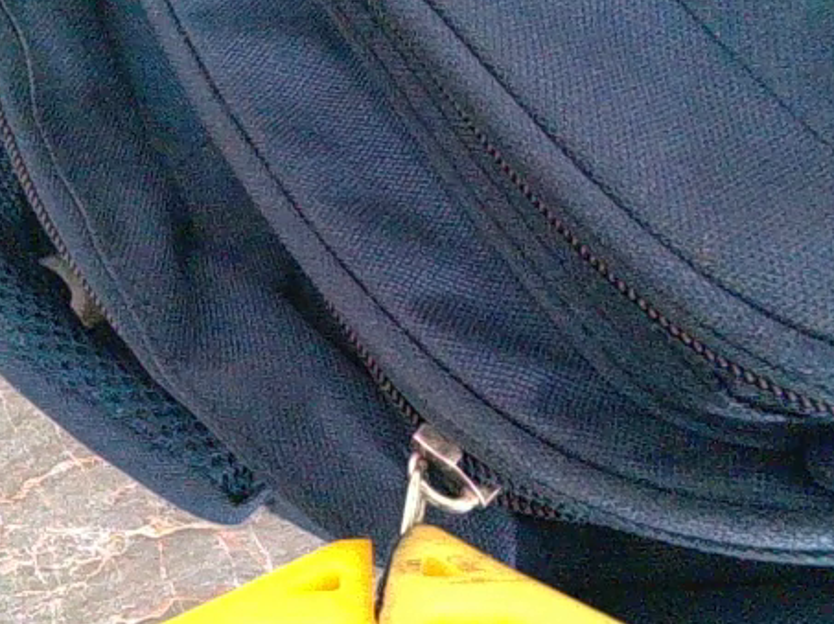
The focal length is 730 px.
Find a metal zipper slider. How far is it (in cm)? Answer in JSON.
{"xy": [437, 451], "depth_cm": 10.8}
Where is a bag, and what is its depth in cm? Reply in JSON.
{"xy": [571, 166], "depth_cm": 9.3}
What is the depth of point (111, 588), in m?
0.184
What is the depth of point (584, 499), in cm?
10.2
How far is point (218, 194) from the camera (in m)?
0.142
